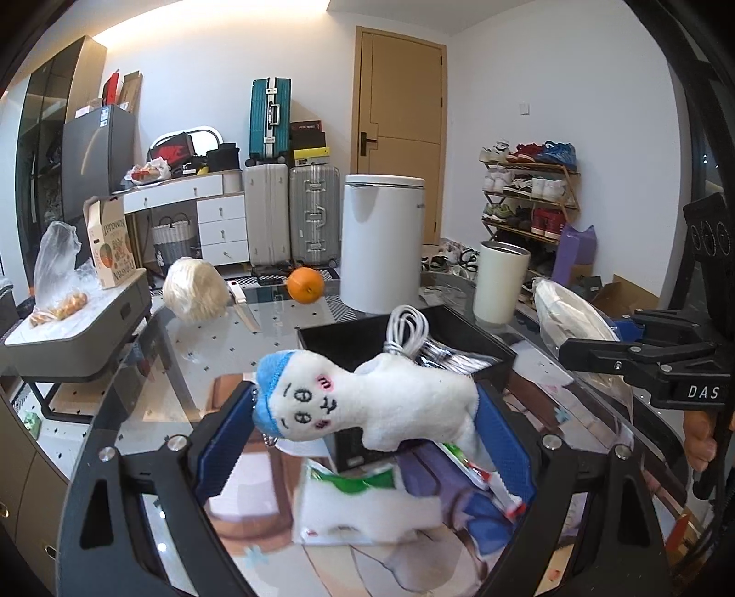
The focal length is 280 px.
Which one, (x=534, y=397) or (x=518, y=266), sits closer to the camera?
(x=534, y=397)

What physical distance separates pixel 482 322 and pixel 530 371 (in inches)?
5.23

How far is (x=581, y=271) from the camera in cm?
120.1

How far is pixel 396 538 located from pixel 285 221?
190.1 cm

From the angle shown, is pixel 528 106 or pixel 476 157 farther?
pixel 476 157

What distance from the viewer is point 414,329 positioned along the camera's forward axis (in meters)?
0.294

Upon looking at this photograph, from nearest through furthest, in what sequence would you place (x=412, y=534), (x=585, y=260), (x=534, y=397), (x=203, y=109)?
1. (x=412, y=534)
2. (x=534, y=397)
3. (x=585, y=260)
4. (x=203, y=109)

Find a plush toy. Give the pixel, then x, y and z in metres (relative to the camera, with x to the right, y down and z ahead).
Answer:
[368,404], at (0.001, 0.036, 0.097)

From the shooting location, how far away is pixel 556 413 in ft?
0.815

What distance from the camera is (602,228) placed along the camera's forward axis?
1.128m

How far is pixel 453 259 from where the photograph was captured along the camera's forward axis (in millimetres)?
2090

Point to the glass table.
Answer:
(193, 340)

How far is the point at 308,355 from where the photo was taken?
102mm

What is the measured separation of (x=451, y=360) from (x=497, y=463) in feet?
0.624

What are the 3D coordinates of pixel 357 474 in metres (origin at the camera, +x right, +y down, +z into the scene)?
(-0.007, 0.136, 0.199)

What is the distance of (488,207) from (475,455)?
194.9 cm

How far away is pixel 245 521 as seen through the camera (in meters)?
0.146

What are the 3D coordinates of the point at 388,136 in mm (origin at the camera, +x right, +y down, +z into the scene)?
(196, -1497, 2176)

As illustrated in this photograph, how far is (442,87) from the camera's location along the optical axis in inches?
81.06
